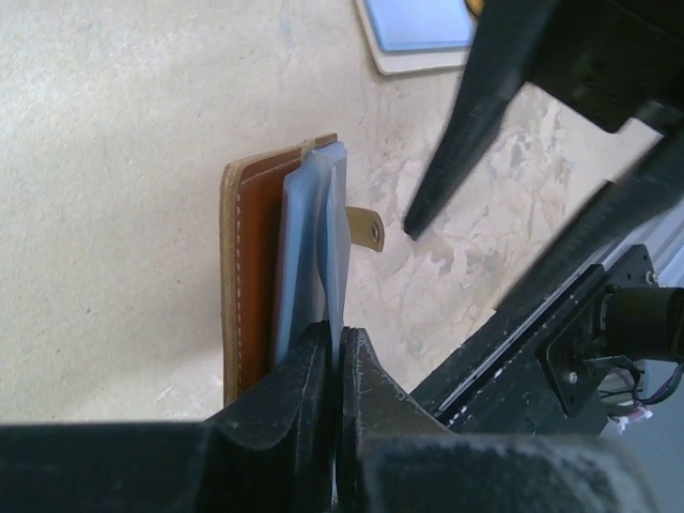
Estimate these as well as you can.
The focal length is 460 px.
camera range to the point at (363, 313) ... 283 millimetres
3D distance between the point at (627, 312) and the point at (540, 382) ... 96 millimetres
camera-to-point at (627, 312) distance ... 371 millimetres
depth to the point at (540, 382) ... 364 millimetres
3D dist the point at (388, 129) to the point at (119, 375) ... 211 millimetres
